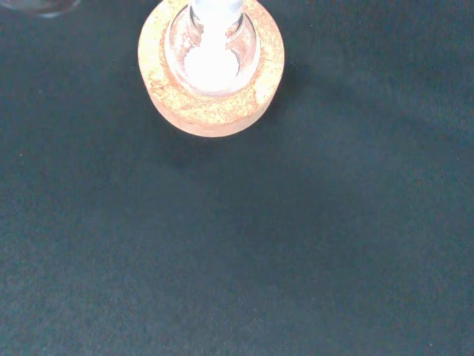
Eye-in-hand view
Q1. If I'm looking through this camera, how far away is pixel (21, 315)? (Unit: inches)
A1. That's 9.6 inches.

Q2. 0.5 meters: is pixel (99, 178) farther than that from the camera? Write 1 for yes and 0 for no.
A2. 0

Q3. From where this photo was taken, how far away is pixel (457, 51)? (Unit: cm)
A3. 29.1 centimeters, roughly.

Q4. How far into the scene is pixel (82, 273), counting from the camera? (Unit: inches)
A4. Close to 9.8 inches.

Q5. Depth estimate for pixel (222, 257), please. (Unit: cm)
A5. Close to 25.9 centimeters.

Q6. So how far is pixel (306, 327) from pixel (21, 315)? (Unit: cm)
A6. About 15.5 centimeters apart.

